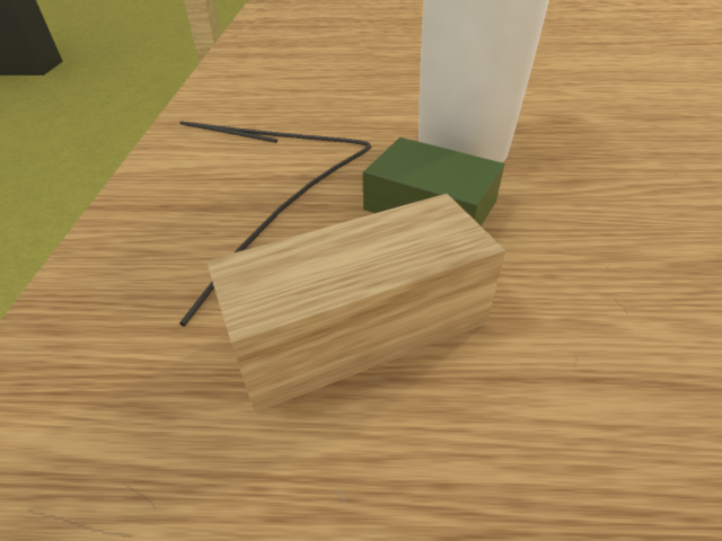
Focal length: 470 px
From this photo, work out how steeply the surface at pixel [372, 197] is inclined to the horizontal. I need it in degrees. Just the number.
90
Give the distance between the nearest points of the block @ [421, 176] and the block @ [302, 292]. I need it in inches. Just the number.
1
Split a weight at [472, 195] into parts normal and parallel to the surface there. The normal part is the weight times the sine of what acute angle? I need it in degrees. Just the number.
89
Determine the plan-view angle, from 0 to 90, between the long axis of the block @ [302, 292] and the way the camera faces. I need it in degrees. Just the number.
67
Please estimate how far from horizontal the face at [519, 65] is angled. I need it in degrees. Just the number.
88
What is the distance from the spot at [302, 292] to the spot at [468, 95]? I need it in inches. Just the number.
7
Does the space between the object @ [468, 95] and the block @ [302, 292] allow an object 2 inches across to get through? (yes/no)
yes
